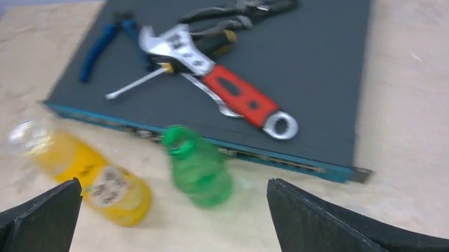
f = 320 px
If the orange-yellow plastic juice bottle @ x=117, y=194 must end up exactly halfway across the photo, which way does it travel, left or right?
Answer: right
Suppose the green translucent plastic bottle @ x=200, y=177 is pushed on its left side, camera view. Does it slide toward the orange-yellow plastic juice bottle @ x=117, y=194?
Answer: no
